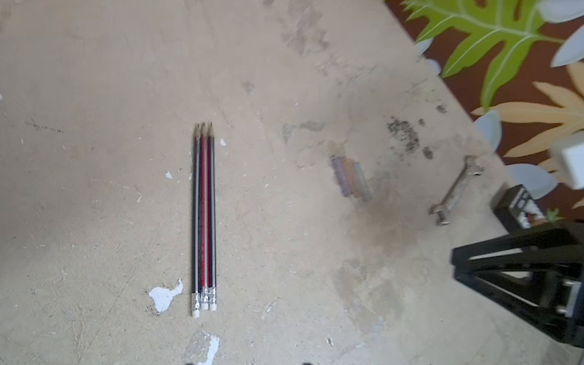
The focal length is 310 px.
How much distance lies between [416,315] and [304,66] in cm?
32.7

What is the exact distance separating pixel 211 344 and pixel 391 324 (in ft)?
0.663

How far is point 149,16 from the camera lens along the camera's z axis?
1.200ft

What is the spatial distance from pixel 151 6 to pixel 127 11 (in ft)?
0.101

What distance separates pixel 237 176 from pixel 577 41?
20.01 inches

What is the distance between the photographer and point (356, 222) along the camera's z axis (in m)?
0.387

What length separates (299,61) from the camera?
1.468ft

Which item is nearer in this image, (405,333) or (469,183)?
(405,333)

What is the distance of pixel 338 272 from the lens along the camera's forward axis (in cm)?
34.9

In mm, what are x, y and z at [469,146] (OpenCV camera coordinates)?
(272, -50, 544)

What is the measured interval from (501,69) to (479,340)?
409 millimetres

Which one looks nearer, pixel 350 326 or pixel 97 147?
pixel 97 147

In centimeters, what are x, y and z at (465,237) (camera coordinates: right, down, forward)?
(23.1, 7.3, 46.1)

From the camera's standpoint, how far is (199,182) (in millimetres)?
311

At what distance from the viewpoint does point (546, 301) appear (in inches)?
10.19

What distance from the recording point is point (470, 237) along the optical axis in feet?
1.529

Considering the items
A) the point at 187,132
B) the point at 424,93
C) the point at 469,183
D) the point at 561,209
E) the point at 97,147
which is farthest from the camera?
the point at 561,209

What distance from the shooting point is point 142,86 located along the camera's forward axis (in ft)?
1.071

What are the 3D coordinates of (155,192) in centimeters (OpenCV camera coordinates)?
(-13.5, 1.0, 28.9)

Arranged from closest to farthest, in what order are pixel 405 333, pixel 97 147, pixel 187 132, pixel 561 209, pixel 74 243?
pixel 74 243 → pixel 97 147 → pixel 187 132 → pixel 405 333 → pixel 561 209

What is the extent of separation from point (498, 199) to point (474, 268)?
29.7cm

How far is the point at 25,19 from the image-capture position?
0.296 metres

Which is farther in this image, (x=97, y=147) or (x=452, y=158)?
(x=452, y=158)
